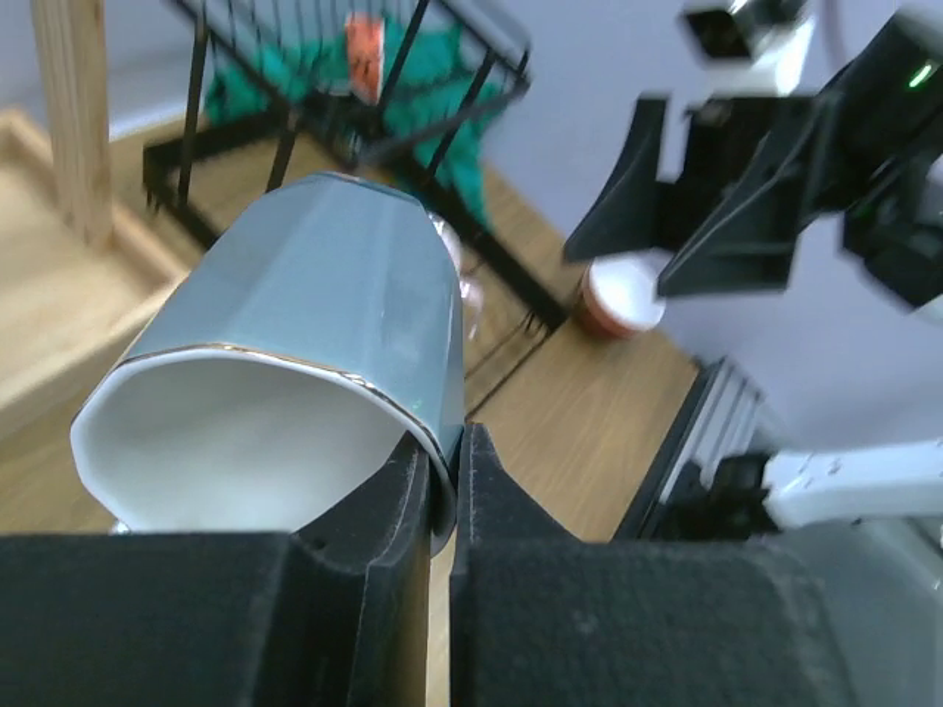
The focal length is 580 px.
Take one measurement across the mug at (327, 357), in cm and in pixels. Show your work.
Physical size ≈ 7.3 cm
Opposite edges: (132, 346), (461, 365)
Size in pixels = √((461 − 132)² + (365 − 346)²) = 330 px
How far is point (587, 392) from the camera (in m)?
0.753
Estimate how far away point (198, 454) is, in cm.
14.9
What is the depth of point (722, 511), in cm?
62.3
